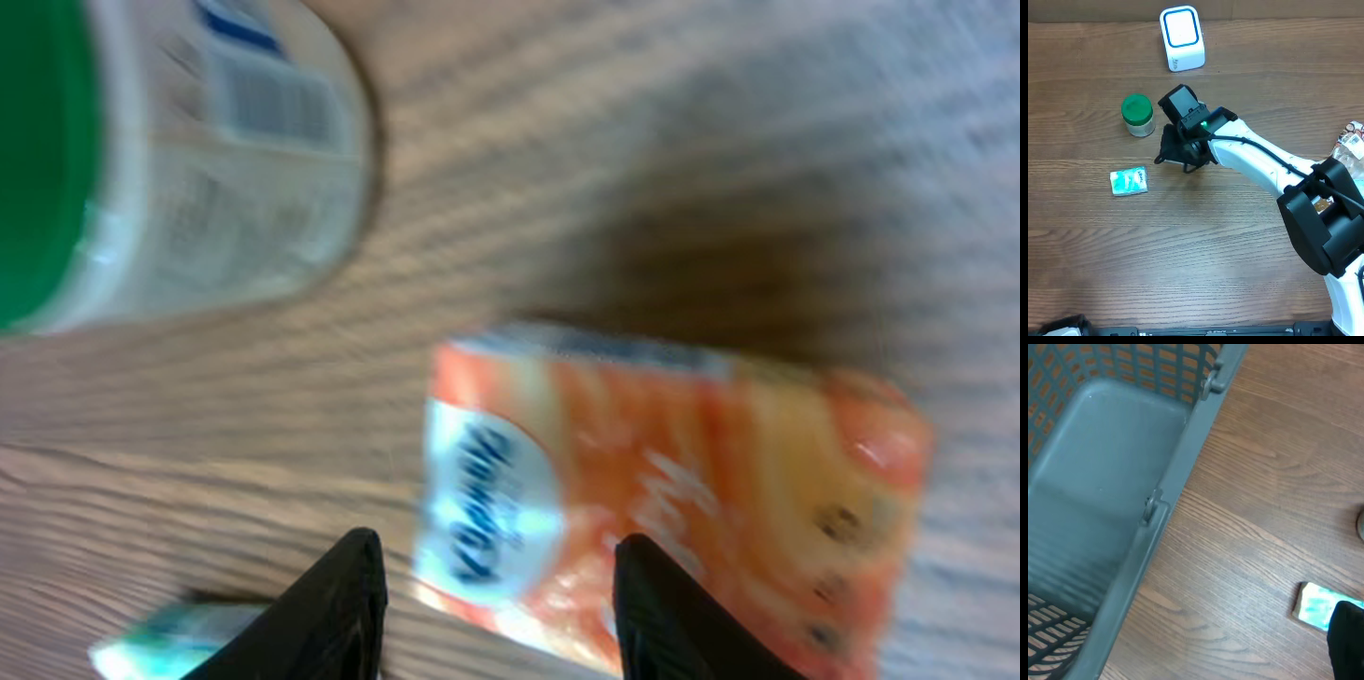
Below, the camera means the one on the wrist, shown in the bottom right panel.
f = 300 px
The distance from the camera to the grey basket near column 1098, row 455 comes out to 484 millimeters.
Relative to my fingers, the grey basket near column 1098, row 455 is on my left.
